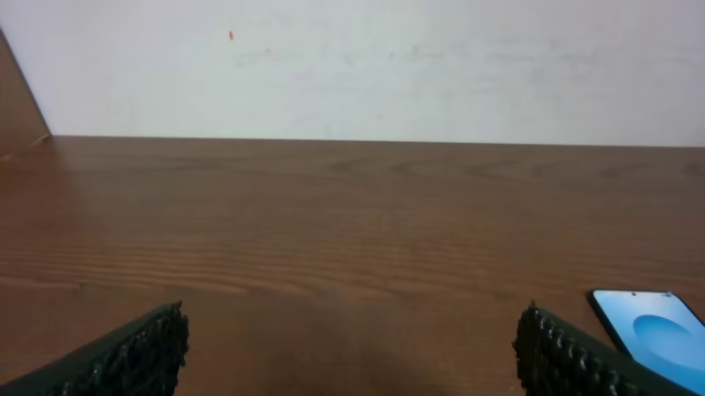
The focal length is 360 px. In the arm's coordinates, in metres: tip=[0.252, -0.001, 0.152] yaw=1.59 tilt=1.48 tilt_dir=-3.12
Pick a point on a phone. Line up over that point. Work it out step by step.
Phone: at (654, 328)
Going straight down, the gripper lands: below the picture
Gap right in the picture ≈ 0.242 m
Gap up in the picture ≈ 0.126 m
Picture right, in the arm's axes = (cos(yaw), sin(yaw)) = (cos(1.59), sin(1.59)) = (-0.019, 1.000)
Picture up, in the arm's axes = (-sin(yaw), cos(yaw)) = (-1.000, -0.019)
Move = gap right · picture right + gap up · picture up = 0.242 · (-0.019, 1.000) + 0.126 · (-1.000, -0.019) = (-0.131, 0.240) m
New position = tip + move = (0.252, -0.001) + (-0.131, 0.240) = (0.121, 0.239) m
Length of the move = √((-0.131)² + 0.240²) = 0.273 m
Lined up already (within 0.02 m)? 0.273 ≥ 0.02, so no
